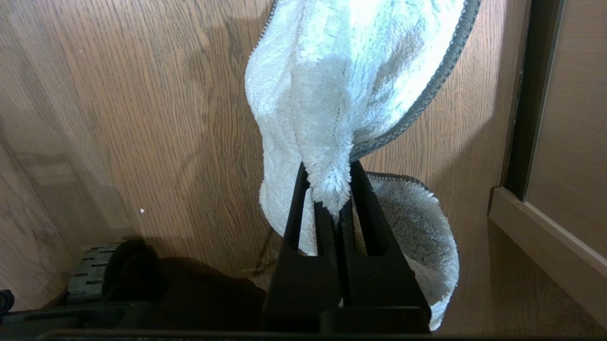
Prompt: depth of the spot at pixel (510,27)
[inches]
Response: 15.9 inches.

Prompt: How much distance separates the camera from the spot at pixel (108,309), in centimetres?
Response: 36.1 centimetres.

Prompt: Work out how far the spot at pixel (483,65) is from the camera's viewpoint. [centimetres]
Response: 42.2 centimetres.

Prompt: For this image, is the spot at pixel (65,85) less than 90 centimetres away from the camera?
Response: Yes.

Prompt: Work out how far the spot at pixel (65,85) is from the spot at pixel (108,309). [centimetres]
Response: 31.2 centimetres.

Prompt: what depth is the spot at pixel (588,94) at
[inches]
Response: 12.5 inches.

